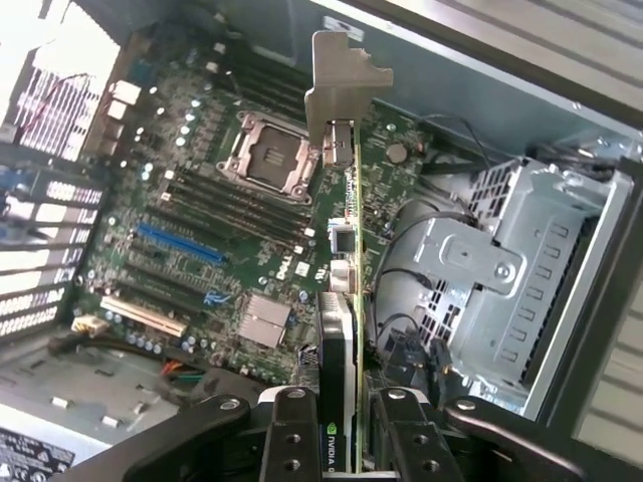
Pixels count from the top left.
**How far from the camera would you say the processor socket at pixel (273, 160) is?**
40.1 cm.

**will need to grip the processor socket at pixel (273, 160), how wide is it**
8.4 cm.

